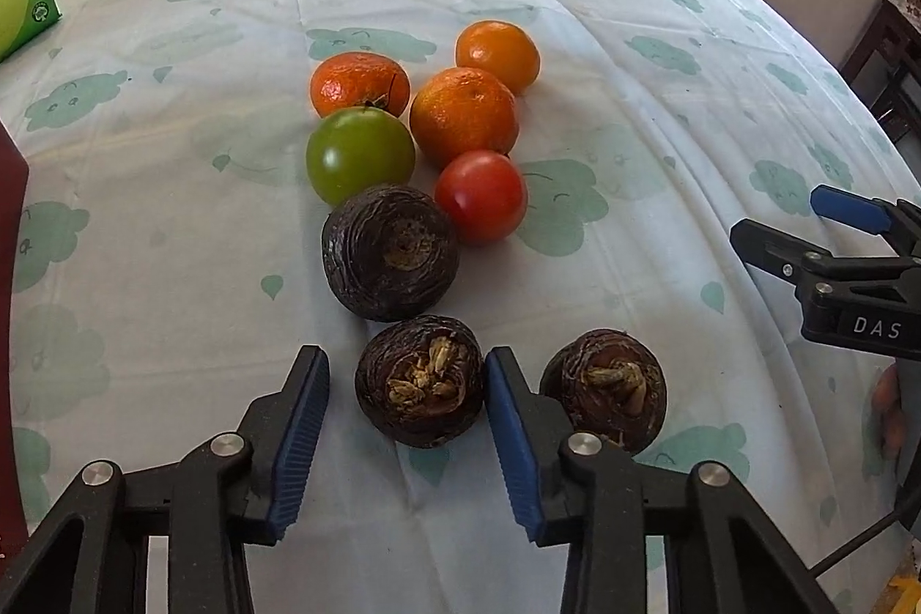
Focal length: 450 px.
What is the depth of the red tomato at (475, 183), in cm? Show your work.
Physical span: about 3.0 cm
Edges: (458, 156), (509, 234)
Span in pixels = sqrt((509 - 458)^2 + (234 - 156)^2) = 93 px
Distance = focal length * physical span / span in pixels = 450 * 3.0 / 93 = 14.5 cm
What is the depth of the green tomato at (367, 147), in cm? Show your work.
Physical span: about 3.5 cm
Edges: (306, 168), (410, 134)
Span in pixels = sqrt((410 - 306)^2 + (168 - 134)^2) = 109 px
Distance = focal length * physical span / span in pixels = 450 * 3.5 / 109 = 14.4 cm
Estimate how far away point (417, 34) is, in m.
0.23
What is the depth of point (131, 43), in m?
0.21
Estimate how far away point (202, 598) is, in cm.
4.2
